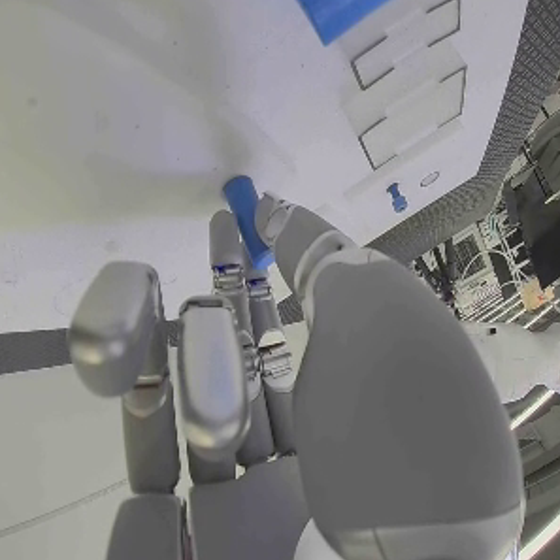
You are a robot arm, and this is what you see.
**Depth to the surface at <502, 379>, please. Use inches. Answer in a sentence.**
The z-distance from the camera to the surface at <502, 379> is 10.8 inches.

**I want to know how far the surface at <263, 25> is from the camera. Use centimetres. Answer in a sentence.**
The distance from the camera to the surface at <263, 25> is 8.0 centimetres.

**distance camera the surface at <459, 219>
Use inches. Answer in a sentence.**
The surface at <459, 219> sits 17.8 inches from the camera.

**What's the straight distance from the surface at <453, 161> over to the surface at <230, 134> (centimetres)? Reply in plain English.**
Straight-line distance, the surface at <453, 161> to the surface at <230, 134>: 22.9 centimetres.

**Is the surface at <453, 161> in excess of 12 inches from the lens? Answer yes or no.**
no

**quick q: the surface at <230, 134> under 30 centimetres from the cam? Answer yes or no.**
yes

